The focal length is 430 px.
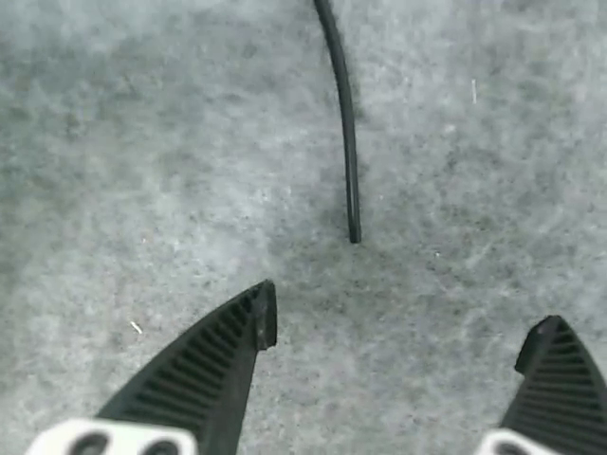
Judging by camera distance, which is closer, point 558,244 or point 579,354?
point 579,354

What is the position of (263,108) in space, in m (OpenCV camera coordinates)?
(-0.014, -0.034, 0.121)

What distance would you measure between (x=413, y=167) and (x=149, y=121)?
0.077m

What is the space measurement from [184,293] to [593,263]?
127mm

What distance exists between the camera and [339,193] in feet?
0.415

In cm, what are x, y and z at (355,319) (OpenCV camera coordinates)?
(1.3, 2.9, 13.3)

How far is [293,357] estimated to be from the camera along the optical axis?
13.3 cm

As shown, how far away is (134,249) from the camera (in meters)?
0.126

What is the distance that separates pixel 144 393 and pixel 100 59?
8.9cm

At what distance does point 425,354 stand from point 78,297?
107 mm

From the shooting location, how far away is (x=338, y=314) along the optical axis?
0.434 ft

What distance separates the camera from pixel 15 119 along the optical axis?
0.118 m

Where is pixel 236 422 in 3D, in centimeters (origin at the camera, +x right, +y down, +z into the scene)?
(-1.7, 4.4, 9.8)

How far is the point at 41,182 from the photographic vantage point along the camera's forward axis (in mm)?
122

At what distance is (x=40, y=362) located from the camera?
130mm

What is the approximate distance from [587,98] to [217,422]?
132mm

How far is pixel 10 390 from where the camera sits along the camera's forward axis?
0.430ft

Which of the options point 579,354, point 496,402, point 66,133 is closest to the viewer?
point 579,354

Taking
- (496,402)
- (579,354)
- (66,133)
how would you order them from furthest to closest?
(496,402) → (66,133) → (579,354)

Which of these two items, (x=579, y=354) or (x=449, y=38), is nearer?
(x=579, y=354)

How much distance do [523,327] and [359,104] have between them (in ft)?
0.284

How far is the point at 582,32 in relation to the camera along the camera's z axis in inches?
4.83

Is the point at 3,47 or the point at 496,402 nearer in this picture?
the point at 3,47
